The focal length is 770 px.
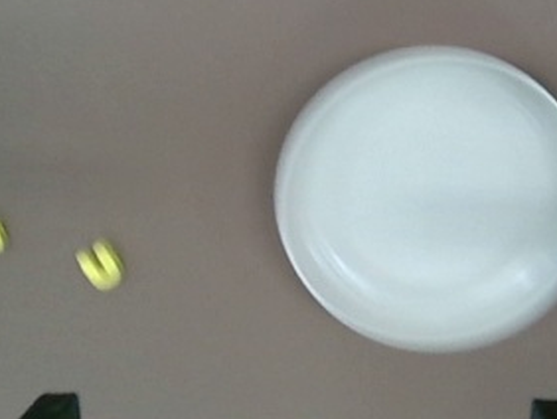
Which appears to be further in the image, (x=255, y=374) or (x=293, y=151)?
(x=255, y=374)

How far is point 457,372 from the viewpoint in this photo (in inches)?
21.40

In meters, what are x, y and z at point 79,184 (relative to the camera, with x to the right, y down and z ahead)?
(-0.131, -0.018, 0.530)

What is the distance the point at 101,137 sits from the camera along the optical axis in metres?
0.52

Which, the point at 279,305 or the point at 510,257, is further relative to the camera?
the point at 279,305

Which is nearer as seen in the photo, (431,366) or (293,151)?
(293,151)

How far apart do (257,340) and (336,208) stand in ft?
0.39

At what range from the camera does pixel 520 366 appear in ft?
1.76

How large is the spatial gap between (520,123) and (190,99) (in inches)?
8.27

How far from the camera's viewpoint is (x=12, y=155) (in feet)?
1.73

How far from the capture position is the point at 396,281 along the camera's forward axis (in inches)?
20.44

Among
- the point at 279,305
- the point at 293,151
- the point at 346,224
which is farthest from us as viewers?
the point at 279,305

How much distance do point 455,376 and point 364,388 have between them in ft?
0.21

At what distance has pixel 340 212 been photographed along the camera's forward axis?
504mm

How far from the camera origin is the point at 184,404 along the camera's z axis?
58.4cm

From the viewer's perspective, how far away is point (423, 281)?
51.7cm

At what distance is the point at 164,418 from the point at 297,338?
121 mm

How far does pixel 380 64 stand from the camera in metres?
0.45

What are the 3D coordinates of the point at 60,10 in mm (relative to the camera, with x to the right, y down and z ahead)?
(-136, -125, 487)

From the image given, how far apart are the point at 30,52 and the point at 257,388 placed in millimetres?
280

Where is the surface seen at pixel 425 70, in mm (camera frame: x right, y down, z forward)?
(90, -85, 455)

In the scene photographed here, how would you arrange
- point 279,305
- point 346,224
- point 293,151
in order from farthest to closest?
1. point 279,305
2. point 346,224
3. point 293,151
